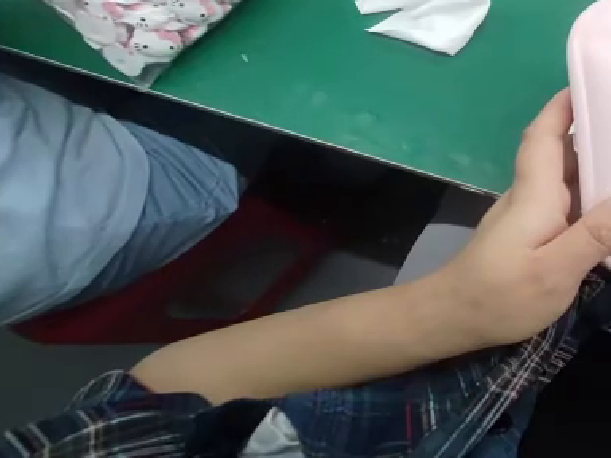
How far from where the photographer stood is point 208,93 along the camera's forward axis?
1.278ft

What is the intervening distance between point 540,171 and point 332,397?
5.69 inches

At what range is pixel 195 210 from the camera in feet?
1.919

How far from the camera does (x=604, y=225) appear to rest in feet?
0.536

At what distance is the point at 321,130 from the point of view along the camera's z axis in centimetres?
35.3

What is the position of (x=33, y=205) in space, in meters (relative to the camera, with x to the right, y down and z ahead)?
(-0.204, -0.034, 0.517)

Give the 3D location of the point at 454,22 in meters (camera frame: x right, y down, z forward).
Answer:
(0.096, -0.190, 0.316)

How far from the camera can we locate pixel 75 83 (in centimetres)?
60.7

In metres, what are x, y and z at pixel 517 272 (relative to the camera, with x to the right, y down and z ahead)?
(0.076, 0.023, 0.178)

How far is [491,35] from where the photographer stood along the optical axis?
31.3 centimetres

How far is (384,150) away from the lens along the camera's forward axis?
33.2 centimetres

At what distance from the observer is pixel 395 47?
34.2 cm

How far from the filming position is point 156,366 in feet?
1.087
